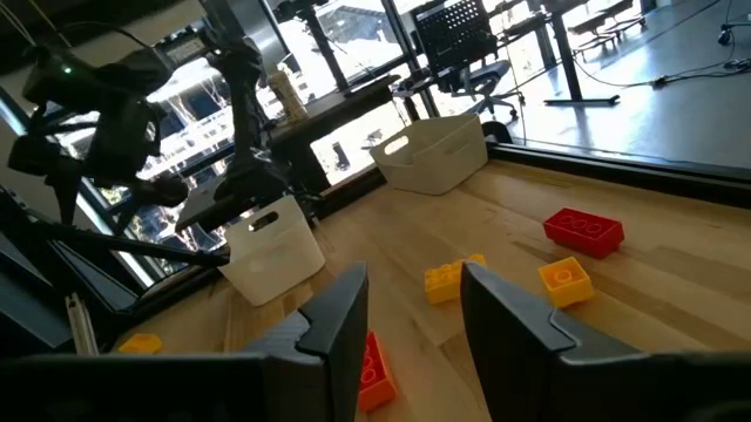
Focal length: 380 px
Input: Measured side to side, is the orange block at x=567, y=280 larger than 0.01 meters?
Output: yep
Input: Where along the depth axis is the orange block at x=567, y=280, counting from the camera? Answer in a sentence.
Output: I'd estimate 0.303 meters.
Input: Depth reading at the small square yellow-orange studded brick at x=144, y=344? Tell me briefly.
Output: About 0.564 meters.
